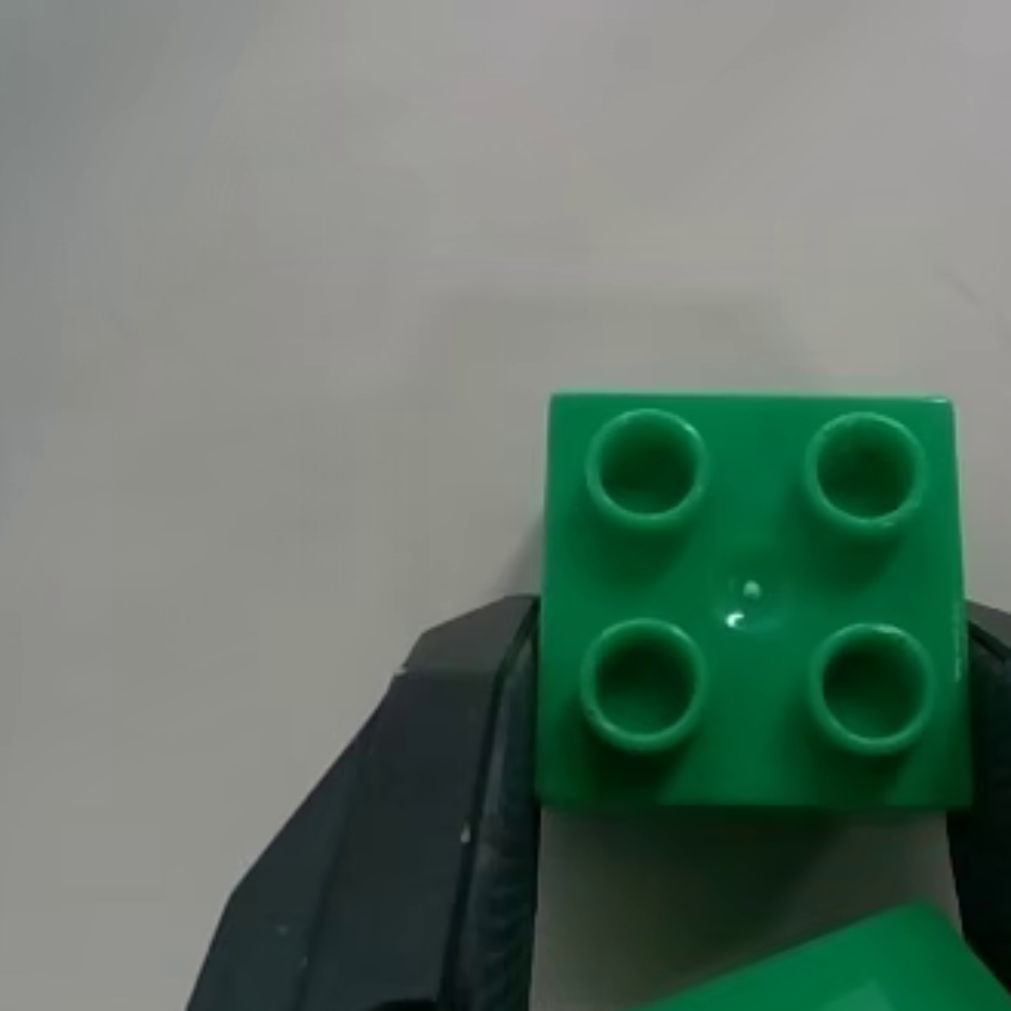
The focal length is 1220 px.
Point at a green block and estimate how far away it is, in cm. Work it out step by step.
Pixel: (751, 551)
Opposite edges: (545, 602), (963, 602)
Size in pixels = 963 − 545 = 418 px
True size ≈ 3.1 cm
Distance from the camera = focal length × true size / size in pixels = 1220 × 3.1 / 418 = 9.0 cm
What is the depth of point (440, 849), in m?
0.067
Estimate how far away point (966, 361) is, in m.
0.109
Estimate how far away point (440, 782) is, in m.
0.071
